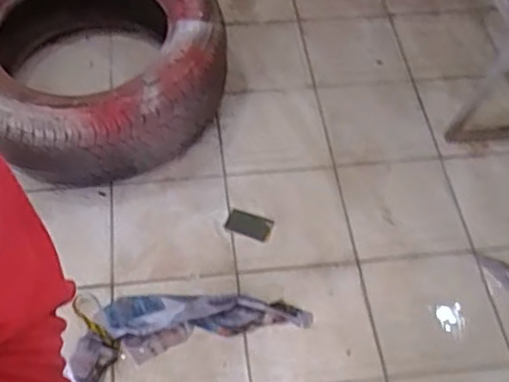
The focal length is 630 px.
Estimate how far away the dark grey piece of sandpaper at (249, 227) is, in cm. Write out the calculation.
Endpoints: (226, 218), (271, 232)
Actual span ~ 12.0 cm
Apparent span = sqrt((271 - 226)**2 + (232 - 218)**2) = 47 px
Distance from the camera = focal length * actual span / apparent span = 630 * 12.0 / 47 = 160.9 cm
